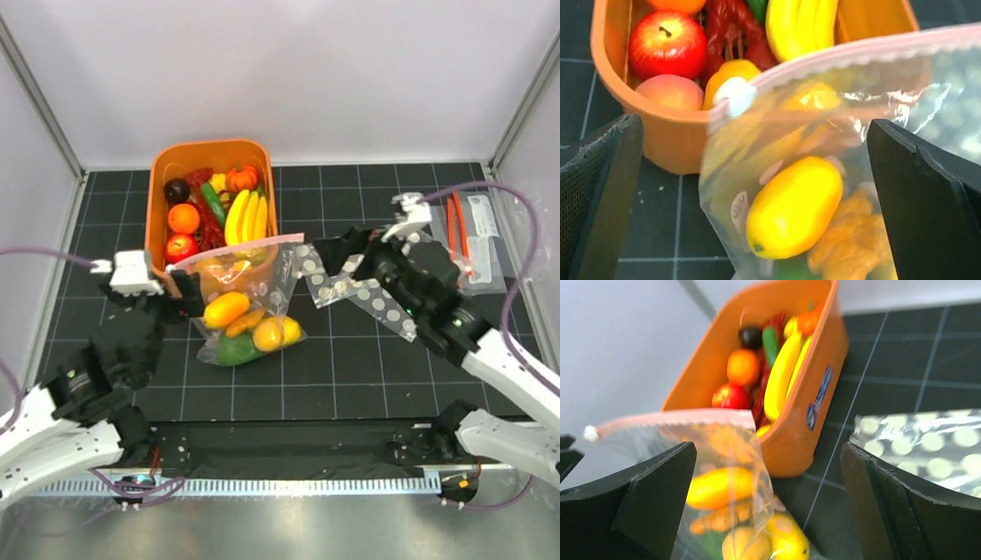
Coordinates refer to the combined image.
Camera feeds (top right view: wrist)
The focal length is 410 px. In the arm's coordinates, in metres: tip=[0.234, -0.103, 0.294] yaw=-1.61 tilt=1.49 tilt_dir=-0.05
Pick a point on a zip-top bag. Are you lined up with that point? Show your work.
Zip-top bag: at (975, 88)
Where the gripper would land if it went straight down: (704, 275)
Offset right in the image: about 0.147 m
Offset up in the image: about 0.071 m
Image right, in the arm's axes = (cos(yaw), sin(yaw)) = (cos(-1.61), sin(-1.61)) = (-0.039, -0.999)
Image up, in the arm's axes = (-sin(yaw), cos(yaw)) = (0.999, -0.039)
Move = offset right * image right + offset up * image up = 0.147 * (-0.039, -0.999) + 0.071 * (0.999, -0.039) = (0.065, -0.150) m
New position = tip + move = (0.234, -0.103) + (0.065, -0.150) = (0.299, -0.253) m
Length of the move = sqrt(0.065^2 + (-0.150)^2) = 0.163 m
Lined up (within 0.02 m)? 0.163 >= 0.02, so no
